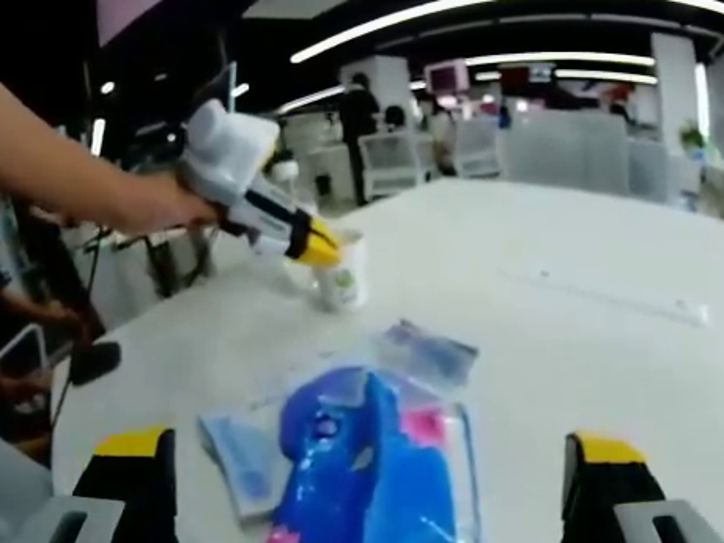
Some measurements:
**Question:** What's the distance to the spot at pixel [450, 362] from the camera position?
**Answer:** roughly 26.0 cm

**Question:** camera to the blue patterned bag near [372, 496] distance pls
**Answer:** roughly 12.9 cm

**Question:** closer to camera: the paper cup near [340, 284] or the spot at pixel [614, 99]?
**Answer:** the paper cup near [340, 284]

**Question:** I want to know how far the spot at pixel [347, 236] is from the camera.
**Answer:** roughly 39.9 cm

